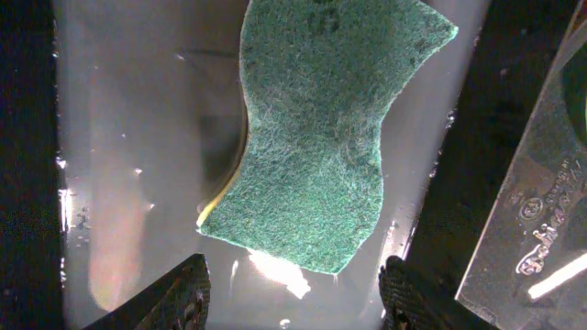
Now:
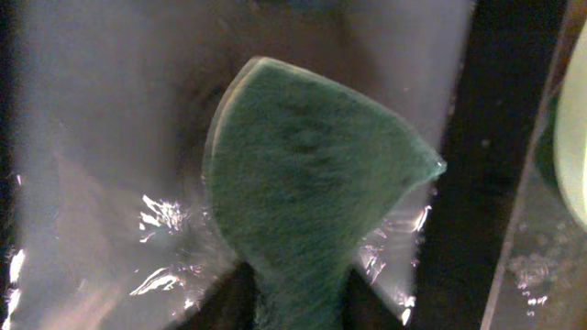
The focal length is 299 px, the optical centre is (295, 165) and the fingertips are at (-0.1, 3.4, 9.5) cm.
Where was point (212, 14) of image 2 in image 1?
out of view
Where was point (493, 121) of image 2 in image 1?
[515, 49]
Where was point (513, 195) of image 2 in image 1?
[524, 125]
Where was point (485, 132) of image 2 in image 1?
[505, 61]
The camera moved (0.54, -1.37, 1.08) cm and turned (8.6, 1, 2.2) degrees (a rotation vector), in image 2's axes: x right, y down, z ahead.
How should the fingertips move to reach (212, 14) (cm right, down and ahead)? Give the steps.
In image 1: out of view, so can't triangulate
Depth ≈ 11.5 cm
Right of the camera = (x - centre x) * depth / focal length = (212 - 295) * 11.5 / 299 = -3.2 cm
Down from the camera = (y - centre y) * depth / focal length = (14 - 165) * 11.5 / 299 = -5.8 cm
Offset = (right, down, depth) - fingertips = (-3.2, -5.8, 11.5) - (-0.1, 3.4, 9.5) = (-3.1, -9.2, 2.0) cm
Would the fingertips close on that exact spot? no
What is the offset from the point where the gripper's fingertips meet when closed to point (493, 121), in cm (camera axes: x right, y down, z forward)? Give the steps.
In image 1: (515, 49)
Lens distortion: small
Corrected for the turn = (515, 49) rotated by (-8.6, -1, -2.2) degrees = (494, 92)
Disparity in y = 92 - 121 = -29 px
Pixels from centre = 92 - 165 = -73 px
Depth = (focal length * move down - pixels from centre * move ahead) / disparity = (299 * (-1.37) - (-73) * 1.08) / (-29) = (-409.63 - (-78.84)) / (-29) = -330.79 / (-29) = 11.4 cm
Right of the camera ≈ 7.7 cm
Down from the camera ≈ -1.7 cm
Offset = (right, down, depth) - fingertips = (7.7, -1.7, 11.4) - (-0.1, 3.4, 9.5) = (7.8, -5.1, 1.9) cm
Would the fingertips close on that exact spot? no
